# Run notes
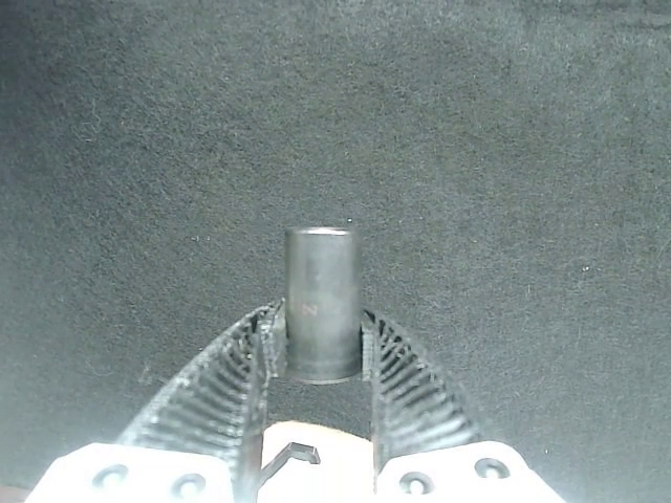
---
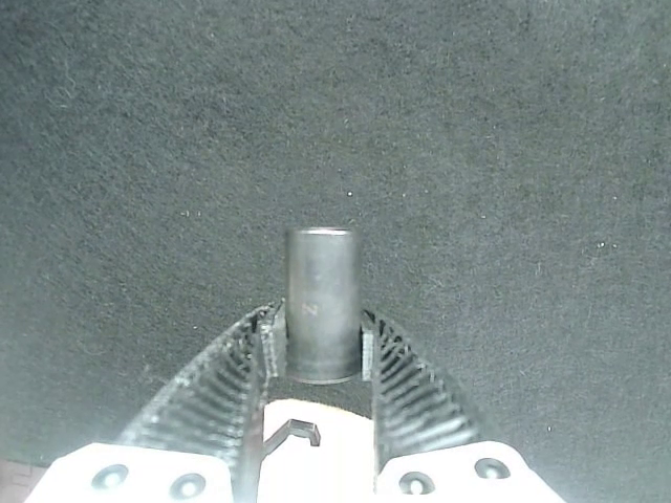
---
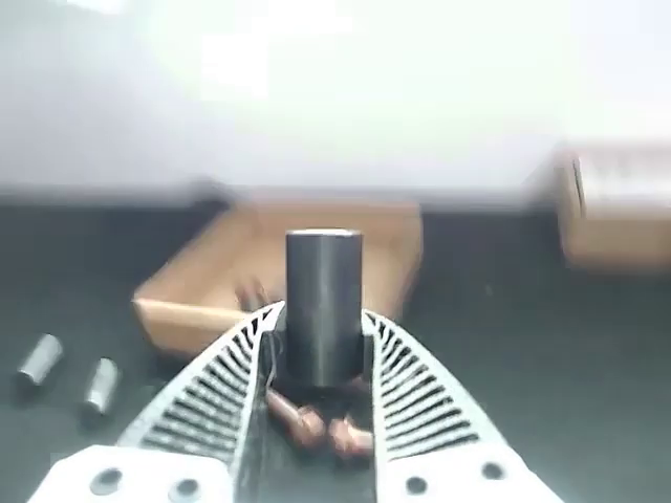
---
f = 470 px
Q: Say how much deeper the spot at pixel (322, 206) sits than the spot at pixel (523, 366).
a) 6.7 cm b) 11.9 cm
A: b) 11.9 cm
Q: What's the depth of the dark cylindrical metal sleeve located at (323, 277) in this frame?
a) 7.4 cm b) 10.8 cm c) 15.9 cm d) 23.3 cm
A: b) 10.8 cm
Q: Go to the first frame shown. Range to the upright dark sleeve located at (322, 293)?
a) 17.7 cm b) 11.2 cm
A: b) 11.2 cm
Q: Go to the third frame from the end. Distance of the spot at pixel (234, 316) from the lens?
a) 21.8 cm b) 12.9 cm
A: a) 21.8 cm
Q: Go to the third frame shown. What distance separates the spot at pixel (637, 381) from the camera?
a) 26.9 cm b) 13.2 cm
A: a) 26.9 cm
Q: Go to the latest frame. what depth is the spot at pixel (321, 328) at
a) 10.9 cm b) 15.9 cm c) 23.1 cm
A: a) 10.9 cm
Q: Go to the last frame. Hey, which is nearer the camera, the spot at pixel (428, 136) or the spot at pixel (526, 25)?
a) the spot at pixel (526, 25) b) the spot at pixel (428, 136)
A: a) the spot at pixel (526, 25)
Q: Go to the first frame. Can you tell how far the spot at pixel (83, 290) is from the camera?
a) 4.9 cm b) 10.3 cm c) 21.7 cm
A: c) 21.7 cm
